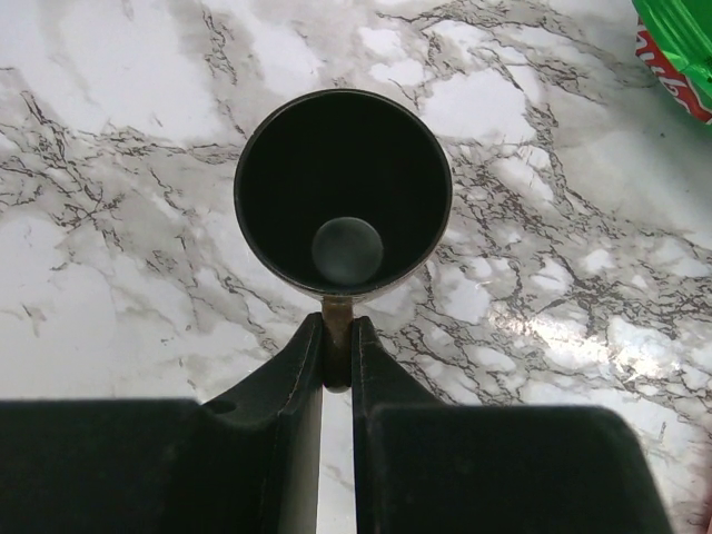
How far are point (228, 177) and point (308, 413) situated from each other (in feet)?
0.519

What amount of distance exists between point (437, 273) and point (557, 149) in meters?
0.088

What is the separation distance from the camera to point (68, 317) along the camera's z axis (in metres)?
0.221

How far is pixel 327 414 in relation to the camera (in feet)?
0.711

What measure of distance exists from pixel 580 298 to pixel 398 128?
0.137m

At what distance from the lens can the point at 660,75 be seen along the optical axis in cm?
19.2

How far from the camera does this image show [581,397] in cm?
21.4

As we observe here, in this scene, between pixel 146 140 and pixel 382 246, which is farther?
pixel 146 140

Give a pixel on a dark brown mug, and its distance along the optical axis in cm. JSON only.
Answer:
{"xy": [343, 189], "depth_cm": 18.0}

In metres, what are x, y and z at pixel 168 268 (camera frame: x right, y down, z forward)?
(-0.097, -0.002, 0.221)

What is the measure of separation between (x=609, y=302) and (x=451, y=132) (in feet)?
0.382

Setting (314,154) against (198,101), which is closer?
(314,154)

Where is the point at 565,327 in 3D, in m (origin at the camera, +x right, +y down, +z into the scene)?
(0.103, 0.028, 0.216)

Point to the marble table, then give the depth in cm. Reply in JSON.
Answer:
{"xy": [134, 221], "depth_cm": 22.3}

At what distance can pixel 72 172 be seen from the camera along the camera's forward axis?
22.4 cm

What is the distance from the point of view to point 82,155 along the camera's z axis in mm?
225

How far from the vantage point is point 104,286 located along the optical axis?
221 mm

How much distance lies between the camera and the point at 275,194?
0.154 meters
